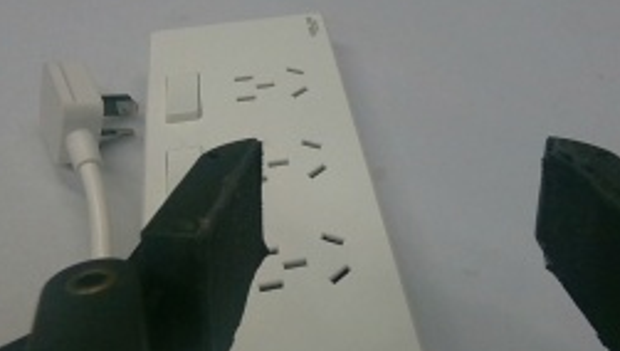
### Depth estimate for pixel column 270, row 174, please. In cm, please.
Around 21.0 centimeters.

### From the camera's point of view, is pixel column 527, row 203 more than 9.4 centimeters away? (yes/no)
yes

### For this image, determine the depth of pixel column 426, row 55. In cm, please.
Somewhere near 28.7 centimeters.

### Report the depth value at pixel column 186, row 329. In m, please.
That's 0.075 meters.

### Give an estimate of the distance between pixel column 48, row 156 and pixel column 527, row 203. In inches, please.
Close to 8.4 inches.

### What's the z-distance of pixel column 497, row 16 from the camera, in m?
The camera is 0.307 meters from pixel column 497, row 16.

